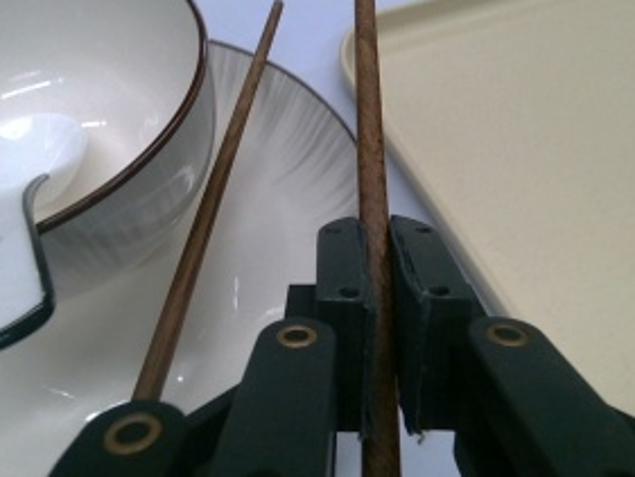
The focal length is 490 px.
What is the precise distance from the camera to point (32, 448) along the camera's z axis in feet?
0.459

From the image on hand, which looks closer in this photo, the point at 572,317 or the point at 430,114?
the point at 572,317

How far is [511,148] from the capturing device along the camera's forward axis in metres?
0.203

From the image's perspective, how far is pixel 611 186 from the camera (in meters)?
0.194

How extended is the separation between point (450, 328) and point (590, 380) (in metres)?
0.108

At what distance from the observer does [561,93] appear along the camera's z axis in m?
0.220

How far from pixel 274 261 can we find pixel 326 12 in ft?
0.484

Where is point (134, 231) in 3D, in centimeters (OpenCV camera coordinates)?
(-4.4, -0.2, 11.9)

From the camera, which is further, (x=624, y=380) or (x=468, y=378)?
(x=624, y=380)

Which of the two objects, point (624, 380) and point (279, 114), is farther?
point (279, 114)

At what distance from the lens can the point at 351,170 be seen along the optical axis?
16.5 centimetres

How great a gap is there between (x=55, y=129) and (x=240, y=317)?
9.1cm

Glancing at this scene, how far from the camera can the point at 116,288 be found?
163 mm

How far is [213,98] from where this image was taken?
0.448ft

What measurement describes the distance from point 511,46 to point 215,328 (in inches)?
7.58

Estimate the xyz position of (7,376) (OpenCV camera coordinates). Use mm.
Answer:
(-94, 42, 149)

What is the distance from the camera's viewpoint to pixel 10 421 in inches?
5.64
